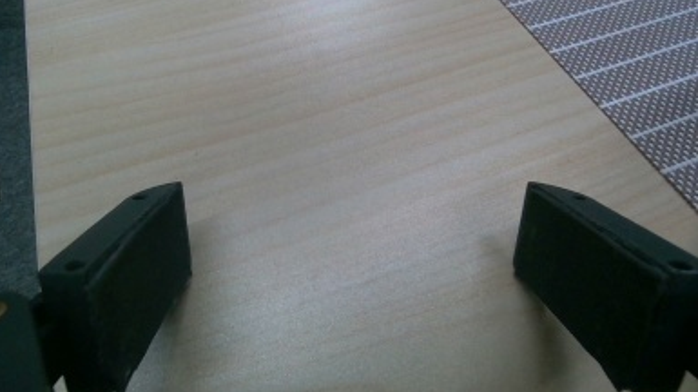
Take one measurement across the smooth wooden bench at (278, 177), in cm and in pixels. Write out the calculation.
Real size ≈ 18.3 cm
Endpoints: (35, 177), (662, 177)
Size in the image = 662 - 35 = 627 px
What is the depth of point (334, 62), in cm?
13.4
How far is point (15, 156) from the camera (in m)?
0.932
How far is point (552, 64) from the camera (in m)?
0.134
